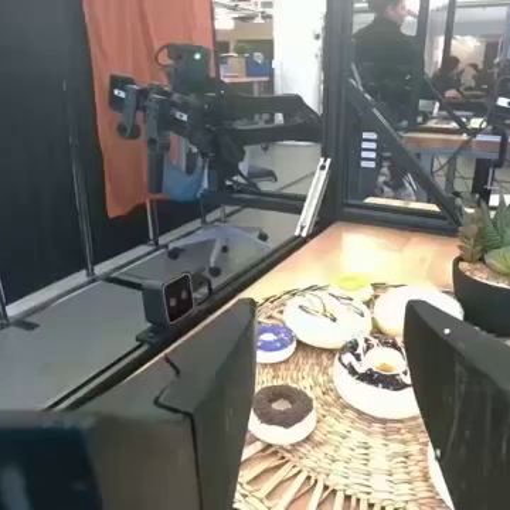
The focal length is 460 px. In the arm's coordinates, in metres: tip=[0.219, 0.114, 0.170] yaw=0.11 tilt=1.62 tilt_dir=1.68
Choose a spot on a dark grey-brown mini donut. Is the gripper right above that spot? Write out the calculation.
Dark grey-brown mini donut: at (285, 418)
Spot straight below the gripper: below the image
Offset right in the image ≈ -0.006 m
Offset up in the image ≈ 0.166 m
Image right, in the arm's axes = (cos(yaw), sin(yaw)) = (cos(0.11), sin(0.11)) = (0.994, 0.110)
Image up, in the arm's axes = (-sin(yaw), cos(yaw)) = (-0.110, 0.994)
Move = offset right × image right + offset up × image up = -0.006 × (0.994, 0.110) + 0.166 × (-0.110, 0.994) = (-0.024, 0.164) m
Goal = tip + move = (0.219, 0.114) + (-0.024, 0.164) = (0.195, 0.278) m
Length of the move = √((-0.024)² + 0.164²) = 0.166 m
Lined up (within 0.02 m)? 0.166 ≥ 0.02, so no
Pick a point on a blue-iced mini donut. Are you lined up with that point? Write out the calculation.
Blue-iced mini donut: at (275, 342)
Spot straight below the gripper: below the image
Offset right in the image ≈ -0.014 m
Offset up in the image ≈ 0.266 m
Image right, in the arm's axes = (cos(yaw), sin(yaw)) = (cos(0.11), sin(0.11)) = (0.994, 0.110)
Image up, in the arm's axes = (-sin(yaw), cos(yaw)) = (-0.110, 0.994)
Move = offset right × image right + offset up × image up = -0.014 × (0.994, 0.110) + 0.266 × (-0.110, 0.994) = (-0.043, 0.263) m
Goal = tip + move = (0.219, 0.114) + (-0.043, 0.263) = (0.176, 0.377) m
Length of the move = √((-0.043)² + 0.263²) = 0.266 m
Lined up (within 0.02 m)? 0.266 ≥ 0.02, so no
